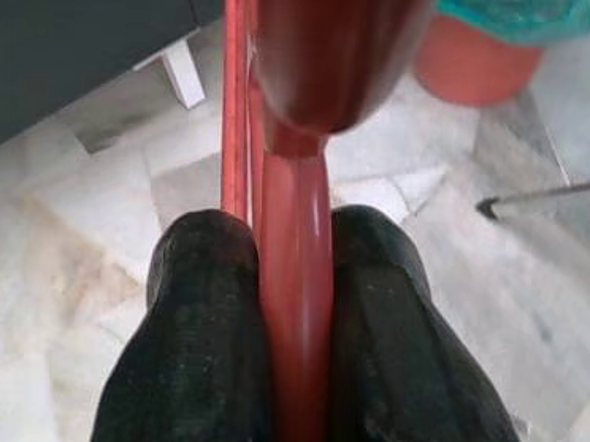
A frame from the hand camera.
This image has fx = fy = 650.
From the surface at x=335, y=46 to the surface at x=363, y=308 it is 2.8 centimetres.
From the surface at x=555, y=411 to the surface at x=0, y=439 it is 71.8 centimetres.
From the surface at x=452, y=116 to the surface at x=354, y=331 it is 102.3 centimetres.
